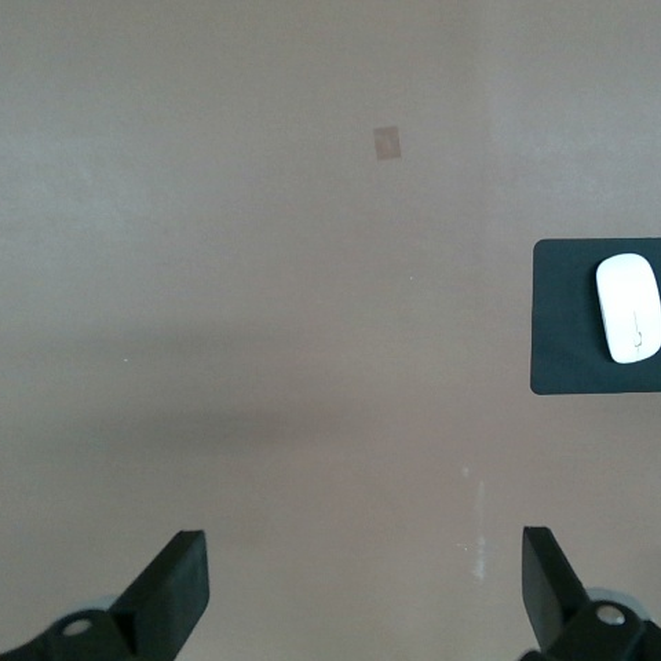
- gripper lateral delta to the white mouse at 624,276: Right by 23.1 cm.
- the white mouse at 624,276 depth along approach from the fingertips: 37.3 cm.
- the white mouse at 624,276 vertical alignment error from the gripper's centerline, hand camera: Up by 9.0 cm.
